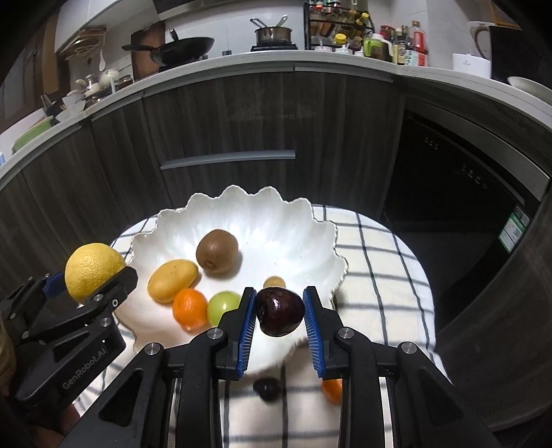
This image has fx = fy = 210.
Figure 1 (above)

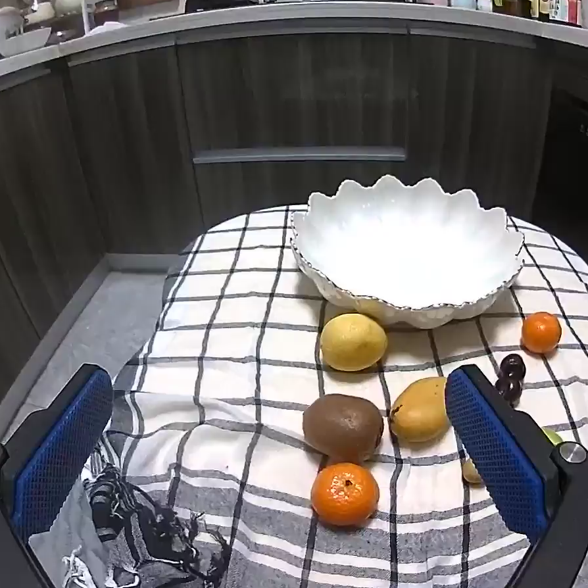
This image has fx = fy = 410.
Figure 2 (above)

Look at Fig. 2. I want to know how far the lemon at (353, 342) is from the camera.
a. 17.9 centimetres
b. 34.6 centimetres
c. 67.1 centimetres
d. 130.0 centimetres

b.

